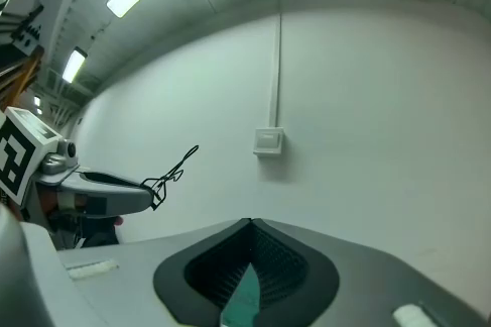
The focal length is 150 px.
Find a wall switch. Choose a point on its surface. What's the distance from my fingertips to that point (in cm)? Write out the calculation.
Where the fingertips would meet: at (245, 217), depth ≈ 10.7 cm
Wall switch: at (269, 139), depth ≈ 44.5 cm
Forward = object depth - fingertip depth = 44.5 - 10.7 = 33.8 cm
Right of the fingertips ≈ 5.0 cm
Down from the fingertips ≈ -7.1 cm
Total distance = √(forward² + right² + down²) = √(33.8² + 5.0² + (-7.1)²) = 34.9 cm
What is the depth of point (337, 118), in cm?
44.1
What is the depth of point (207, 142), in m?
0.577
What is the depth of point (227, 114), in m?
0.591
